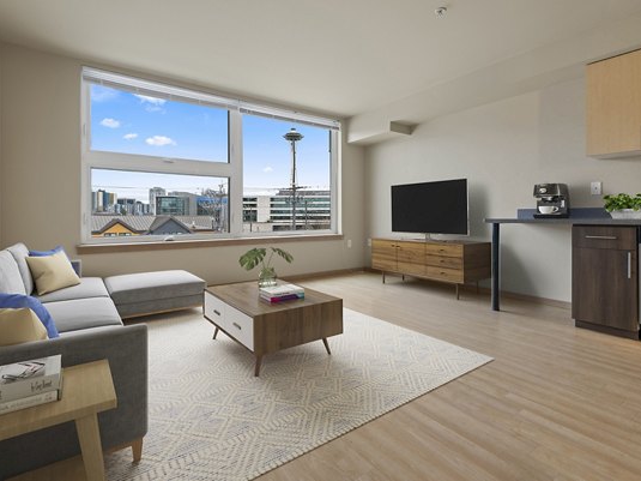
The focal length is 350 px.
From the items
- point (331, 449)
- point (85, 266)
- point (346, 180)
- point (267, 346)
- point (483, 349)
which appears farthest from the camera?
point (346, 180)

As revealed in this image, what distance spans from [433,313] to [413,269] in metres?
1.09

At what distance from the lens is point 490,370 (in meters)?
2.21

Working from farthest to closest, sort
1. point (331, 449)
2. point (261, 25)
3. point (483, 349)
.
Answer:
point (261, 25) > point (483, 349) > point (331, 449)

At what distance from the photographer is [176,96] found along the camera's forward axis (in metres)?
4.27

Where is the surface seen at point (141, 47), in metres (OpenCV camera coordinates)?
(-1.73, -1.87, 3.40)

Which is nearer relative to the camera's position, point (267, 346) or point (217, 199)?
point (267, 346)

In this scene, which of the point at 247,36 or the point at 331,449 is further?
the point at 247,36

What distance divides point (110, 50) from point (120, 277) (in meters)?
2.24

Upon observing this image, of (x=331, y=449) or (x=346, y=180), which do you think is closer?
(x=331, y=449)

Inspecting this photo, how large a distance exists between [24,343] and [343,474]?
4.03 ft

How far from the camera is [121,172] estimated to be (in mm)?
4089

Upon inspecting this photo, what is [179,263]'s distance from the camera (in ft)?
14.1

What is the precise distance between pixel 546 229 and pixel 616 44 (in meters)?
1.72

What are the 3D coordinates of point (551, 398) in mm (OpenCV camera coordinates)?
(1212, 830, 1854)

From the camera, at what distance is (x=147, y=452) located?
1450 mm

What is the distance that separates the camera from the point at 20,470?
45.4 inches

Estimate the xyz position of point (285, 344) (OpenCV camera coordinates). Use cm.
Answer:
(-22, 65, 219)

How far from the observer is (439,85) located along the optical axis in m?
4.24

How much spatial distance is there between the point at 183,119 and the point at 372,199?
311 cm

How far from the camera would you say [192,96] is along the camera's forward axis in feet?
14.4

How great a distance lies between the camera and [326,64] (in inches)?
148

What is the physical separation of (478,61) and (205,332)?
375 centimetres
